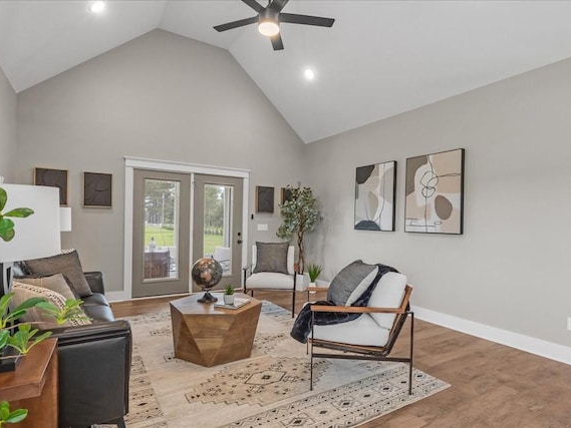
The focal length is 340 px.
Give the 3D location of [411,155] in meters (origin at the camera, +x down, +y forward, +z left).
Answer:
(-0.82, 4.79, -1.78)

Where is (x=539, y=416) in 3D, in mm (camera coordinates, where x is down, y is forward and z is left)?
(1379, 2330, -1724)

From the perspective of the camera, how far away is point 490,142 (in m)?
3.92

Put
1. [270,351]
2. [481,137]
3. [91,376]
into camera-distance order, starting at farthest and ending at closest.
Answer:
[481,137]
[270,351]
[91,376]

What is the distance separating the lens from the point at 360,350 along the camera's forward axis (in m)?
2.61

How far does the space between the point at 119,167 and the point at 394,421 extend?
4758mm

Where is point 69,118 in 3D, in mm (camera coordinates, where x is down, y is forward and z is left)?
(-1347, 4684, 3052)

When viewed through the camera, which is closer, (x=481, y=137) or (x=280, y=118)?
(x=481, y=137)

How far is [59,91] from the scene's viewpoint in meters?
4.61

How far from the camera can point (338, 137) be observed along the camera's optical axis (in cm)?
608

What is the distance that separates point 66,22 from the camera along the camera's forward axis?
3.57 metres

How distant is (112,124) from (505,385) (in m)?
5.59

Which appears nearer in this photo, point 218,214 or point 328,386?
point 328,386

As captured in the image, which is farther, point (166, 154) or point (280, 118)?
point (280, 118)

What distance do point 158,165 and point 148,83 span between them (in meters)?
1.29

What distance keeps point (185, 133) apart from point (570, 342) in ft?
18.2

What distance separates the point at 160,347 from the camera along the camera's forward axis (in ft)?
10.7

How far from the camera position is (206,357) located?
9.33 feet

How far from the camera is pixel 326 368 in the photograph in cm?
291

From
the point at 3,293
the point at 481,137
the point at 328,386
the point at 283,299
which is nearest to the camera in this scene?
the point at 3,293

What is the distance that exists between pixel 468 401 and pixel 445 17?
3.57m

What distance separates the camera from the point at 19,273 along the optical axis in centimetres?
295

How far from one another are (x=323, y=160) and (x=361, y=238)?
5.70ft
